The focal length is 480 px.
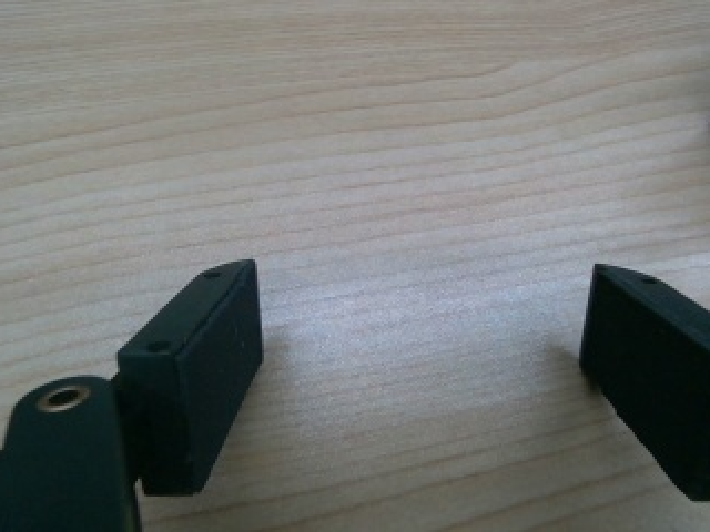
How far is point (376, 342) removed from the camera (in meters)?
0.11

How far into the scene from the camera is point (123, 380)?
0.07 meters

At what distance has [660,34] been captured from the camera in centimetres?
16.0

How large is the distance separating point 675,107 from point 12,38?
21.6 cm

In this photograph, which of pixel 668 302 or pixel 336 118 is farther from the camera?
pixel 336 118

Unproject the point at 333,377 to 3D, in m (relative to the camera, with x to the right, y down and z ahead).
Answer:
(-0.005, 0.025, 0.107)

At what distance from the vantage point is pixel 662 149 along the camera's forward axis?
136mm

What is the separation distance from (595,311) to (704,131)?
9.5 centimetres

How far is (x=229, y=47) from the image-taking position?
6.32 inches

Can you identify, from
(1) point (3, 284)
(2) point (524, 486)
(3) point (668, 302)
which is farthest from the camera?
(1) point (3, 284)

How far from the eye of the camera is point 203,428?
0.07 meters

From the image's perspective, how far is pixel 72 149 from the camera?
141 millimetres

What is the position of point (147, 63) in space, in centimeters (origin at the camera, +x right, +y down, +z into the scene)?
(-6.7, -6.5, 15.8)

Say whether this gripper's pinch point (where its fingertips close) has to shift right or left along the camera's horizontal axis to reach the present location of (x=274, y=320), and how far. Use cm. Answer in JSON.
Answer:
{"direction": "left", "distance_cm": 3.4}

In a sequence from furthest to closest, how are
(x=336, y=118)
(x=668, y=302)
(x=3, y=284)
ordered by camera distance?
(x=336, y=118) > (x=3, y=284) > (x=668, y=302)

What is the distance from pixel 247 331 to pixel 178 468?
0.087 feet

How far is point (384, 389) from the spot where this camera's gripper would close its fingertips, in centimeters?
2.2

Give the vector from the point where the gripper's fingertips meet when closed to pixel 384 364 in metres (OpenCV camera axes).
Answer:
(-0.008, 0.015, -0.005)

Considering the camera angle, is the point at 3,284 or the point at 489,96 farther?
the point at 489,96

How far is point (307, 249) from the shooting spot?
0.12 meters

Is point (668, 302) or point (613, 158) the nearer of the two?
point (668, 302)

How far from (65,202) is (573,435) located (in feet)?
0.46

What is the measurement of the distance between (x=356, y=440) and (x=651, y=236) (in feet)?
0.30

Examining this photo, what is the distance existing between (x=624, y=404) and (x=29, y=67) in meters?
0.19

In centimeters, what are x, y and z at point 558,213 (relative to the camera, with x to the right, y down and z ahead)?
(5.4, -1.4, 12.6)

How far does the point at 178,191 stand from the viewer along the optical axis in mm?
133

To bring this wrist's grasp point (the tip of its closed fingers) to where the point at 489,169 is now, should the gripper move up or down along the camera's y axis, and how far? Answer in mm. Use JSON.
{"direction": "up", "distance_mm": 35}
